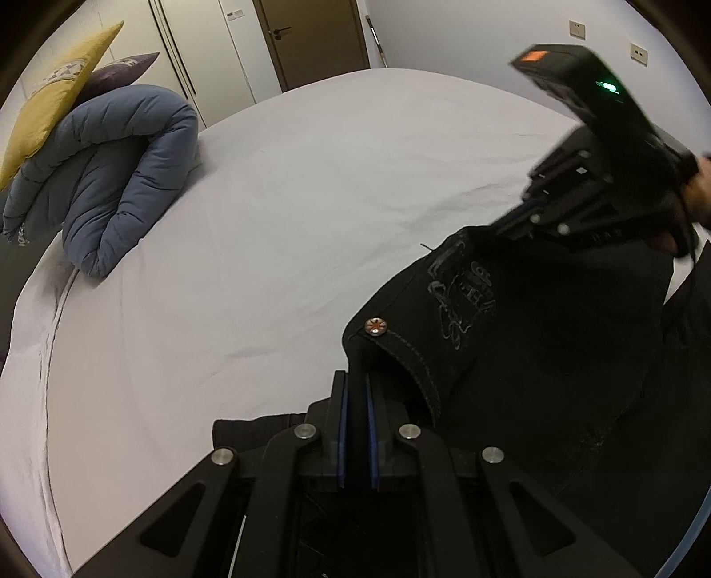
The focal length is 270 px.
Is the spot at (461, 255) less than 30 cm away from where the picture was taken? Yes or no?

Yes.

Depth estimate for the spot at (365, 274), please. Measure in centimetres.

~25.4 cm.

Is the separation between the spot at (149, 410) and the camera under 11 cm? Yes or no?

No.

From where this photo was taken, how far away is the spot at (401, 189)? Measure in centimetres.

~32.1 cm.

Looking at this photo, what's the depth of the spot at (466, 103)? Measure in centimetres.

~50.8 cm.

